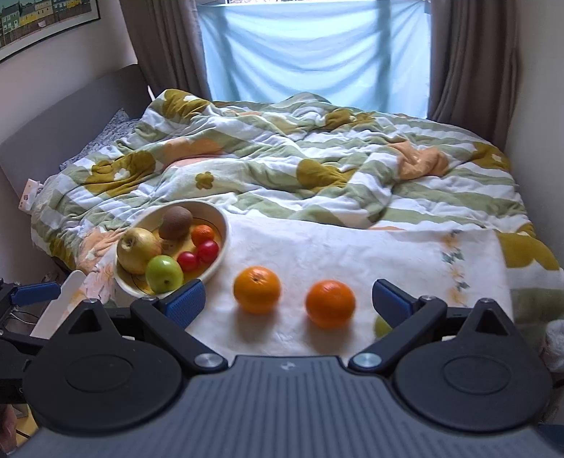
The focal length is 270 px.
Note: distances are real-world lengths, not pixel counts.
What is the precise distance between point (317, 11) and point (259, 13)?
321mm

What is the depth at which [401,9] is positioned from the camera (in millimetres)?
904

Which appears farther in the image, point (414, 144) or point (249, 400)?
point (414, 144)

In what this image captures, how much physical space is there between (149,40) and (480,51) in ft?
5.866

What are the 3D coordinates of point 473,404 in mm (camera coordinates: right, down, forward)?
(38, 36, 35)

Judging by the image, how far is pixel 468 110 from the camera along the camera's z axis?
1008mm

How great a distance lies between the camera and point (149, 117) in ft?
3.445

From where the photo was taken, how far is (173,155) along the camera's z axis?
94.9 centimetres

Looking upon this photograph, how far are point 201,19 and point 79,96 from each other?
0.832 meters

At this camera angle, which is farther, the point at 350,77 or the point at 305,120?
the point at 350,77

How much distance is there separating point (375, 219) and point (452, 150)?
1.576ft

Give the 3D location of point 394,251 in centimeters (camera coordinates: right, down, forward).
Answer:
(16.1, 3.3, 36.3)

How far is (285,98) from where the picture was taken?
4.791 ft

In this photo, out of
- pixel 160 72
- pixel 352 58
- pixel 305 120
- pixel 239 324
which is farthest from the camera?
pixel 160 72

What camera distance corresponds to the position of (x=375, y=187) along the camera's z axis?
2.229 feet

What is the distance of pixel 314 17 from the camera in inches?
42.51

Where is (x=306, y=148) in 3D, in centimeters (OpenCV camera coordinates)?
(9.1, -29.4, 95.8)

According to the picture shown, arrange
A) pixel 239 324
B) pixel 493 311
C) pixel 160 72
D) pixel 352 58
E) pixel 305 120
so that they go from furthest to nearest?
pixel 160 72
pixel 352 58
pixel 305 120
pixel 239 324
pixel 493 311

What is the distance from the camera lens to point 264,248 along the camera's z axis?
394 millimetres

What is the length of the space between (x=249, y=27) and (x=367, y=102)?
2.632ft

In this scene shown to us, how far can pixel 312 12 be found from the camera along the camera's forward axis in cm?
106.0

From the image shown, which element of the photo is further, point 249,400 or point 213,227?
point 213,227

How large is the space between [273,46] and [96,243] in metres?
1.312
